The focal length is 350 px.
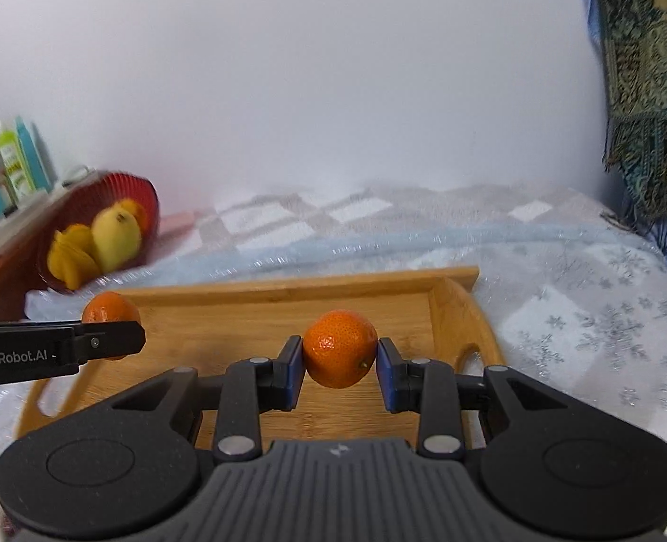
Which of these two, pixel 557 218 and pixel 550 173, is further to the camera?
pixel 550 173

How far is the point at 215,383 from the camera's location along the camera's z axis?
0.305 feet

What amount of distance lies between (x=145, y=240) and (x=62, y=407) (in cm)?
25.6

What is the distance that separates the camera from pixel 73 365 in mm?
121

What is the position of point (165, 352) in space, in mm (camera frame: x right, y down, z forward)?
(-147, 72, 278)

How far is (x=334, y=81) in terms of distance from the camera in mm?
471

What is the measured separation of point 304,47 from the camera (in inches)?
17.45

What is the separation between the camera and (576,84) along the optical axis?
15.51 inches

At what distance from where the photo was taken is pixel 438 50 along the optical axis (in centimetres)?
41.8

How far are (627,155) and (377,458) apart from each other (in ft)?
1.658

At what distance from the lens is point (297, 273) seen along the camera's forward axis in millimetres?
357

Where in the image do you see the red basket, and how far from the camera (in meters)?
(144, 204), 0.454 meters

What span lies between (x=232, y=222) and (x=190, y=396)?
449 millimetres

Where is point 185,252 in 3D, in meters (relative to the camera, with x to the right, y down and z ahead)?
(-0.200, -0.024, 0.447)

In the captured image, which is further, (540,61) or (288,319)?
(540,61)

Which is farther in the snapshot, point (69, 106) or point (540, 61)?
point (69, 106)

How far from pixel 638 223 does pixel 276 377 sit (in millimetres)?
501

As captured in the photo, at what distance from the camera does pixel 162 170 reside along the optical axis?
0.599 m
